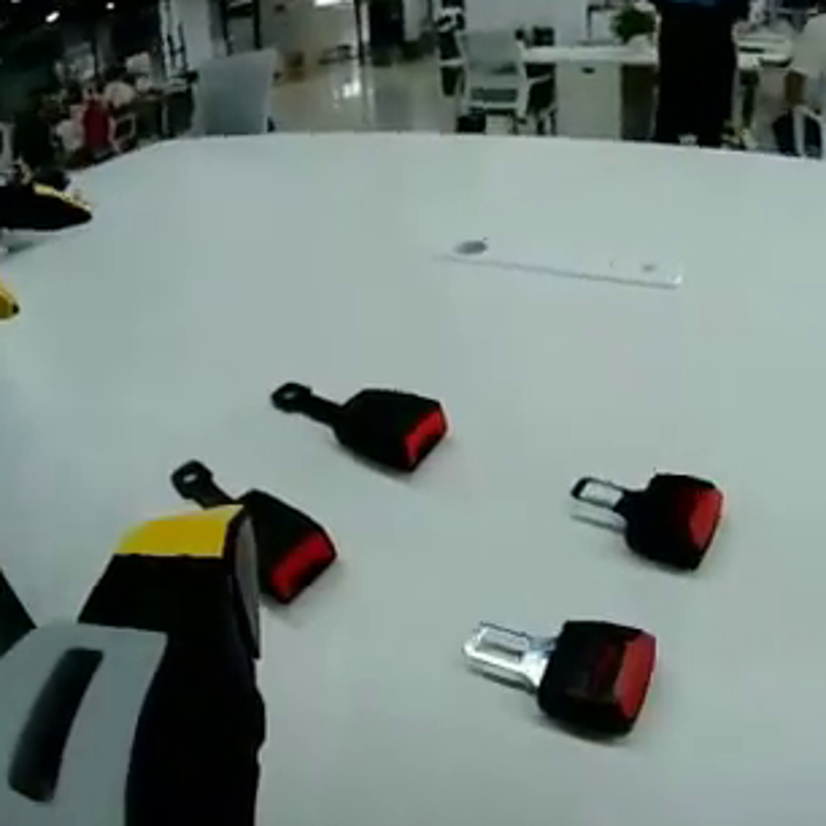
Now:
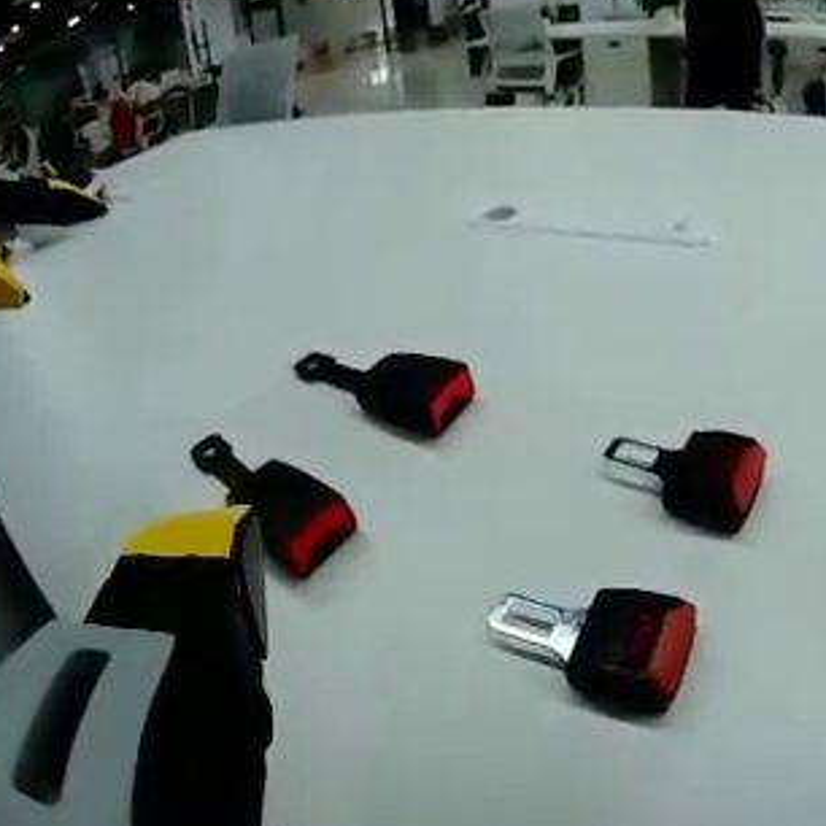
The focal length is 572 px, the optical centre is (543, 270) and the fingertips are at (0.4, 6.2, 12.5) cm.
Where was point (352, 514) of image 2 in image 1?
[331, 544]
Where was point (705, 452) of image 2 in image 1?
[666, 493]
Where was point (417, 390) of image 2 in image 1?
[391, 425]
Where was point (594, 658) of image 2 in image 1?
[562, 684]
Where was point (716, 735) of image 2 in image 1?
[678, 756]
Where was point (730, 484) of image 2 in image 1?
[688, 524]
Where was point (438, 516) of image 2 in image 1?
[414, 548]
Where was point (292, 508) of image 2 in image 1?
[273, 538]
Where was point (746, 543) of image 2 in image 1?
[704, 579]
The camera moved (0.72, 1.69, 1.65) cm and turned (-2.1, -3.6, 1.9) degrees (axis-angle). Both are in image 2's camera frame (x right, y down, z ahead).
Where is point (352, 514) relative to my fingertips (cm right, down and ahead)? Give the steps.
Same point in image 1: (331, 544)
Lens distortion: too large to triangulate
Estimated depth ≈ 28.8 cm
Right of the camera ≈ -10.8 cm
Down from the camera ≈ 13.7 cm
From the fingertips = (right, down, depth) - fingertips = (-10.8, 13.7, 28.8) - (0.4, 6.2, 12.5) = (-11.2, 7.5, 16.3) cm
Would the fingertips close on that exact spot? no
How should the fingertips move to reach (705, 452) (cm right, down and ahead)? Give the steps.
Same point in image 1: (666, 493)
Lens distortion: too large to triangulate
Estimated depth ≈ 29.1 cm
Right of the camera ≈ 8.8 cm
Down from the camera ≈ 9.9 cm
From the fingertips = (right, down, depth) - fingertips = (8.8, 9.9, 29.1) - (0.4, 6.2, 12.5) = (8.4, 3.7, 16.6) cm
Would the fingertips close on that exact spot? no
